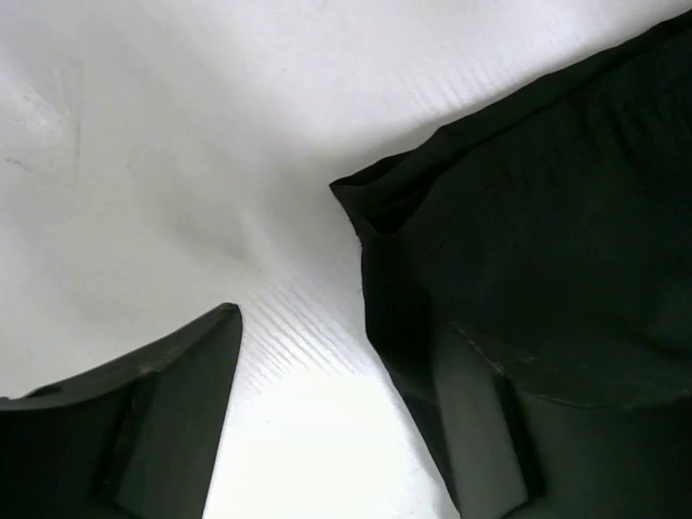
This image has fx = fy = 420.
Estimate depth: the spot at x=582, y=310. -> 177 mm.
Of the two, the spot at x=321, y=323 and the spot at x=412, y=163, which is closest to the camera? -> The spot at x=412, y=163.
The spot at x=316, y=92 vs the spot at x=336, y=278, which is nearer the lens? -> The spot at x=316, y=92.
